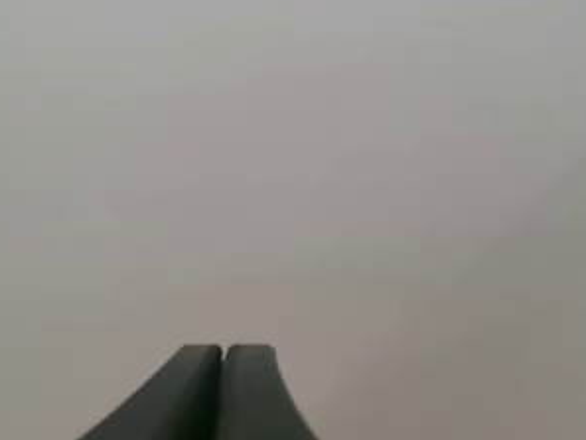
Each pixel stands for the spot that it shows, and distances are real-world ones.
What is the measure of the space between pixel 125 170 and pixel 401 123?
0.18m

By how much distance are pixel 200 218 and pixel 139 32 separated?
0.12 meters

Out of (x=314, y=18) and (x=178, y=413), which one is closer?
(x=178, y=413)

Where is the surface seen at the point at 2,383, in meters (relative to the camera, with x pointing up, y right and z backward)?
(-0.109, -0.193, -0.517)

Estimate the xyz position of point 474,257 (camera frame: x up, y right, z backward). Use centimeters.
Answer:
(-2.5, 12.5, -52.8)

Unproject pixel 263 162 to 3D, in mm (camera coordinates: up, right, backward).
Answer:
(38, -19, -498)

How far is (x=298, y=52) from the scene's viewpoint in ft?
1.58

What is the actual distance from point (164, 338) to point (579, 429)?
310 mm

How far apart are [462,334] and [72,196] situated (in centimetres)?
28.1

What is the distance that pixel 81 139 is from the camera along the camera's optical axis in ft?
1.58

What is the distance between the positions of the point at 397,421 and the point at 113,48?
321mm

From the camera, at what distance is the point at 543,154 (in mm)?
515

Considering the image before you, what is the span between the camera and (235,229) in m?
0.51

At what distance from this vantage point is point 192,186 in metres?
0.50

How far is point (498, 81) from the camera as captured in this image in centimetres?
50.0

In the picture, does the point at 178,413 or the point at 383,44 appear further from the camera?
the point at 383,44

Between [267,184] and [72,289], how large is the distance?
5.71 inches

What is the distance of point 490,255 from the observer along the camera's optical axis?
52.9 cm

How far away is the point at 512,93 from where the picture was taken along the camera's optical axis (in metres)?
0.50

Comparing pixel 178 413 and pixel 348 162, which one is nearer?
pixel 178 413

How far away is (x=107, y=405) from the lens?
0.53 m
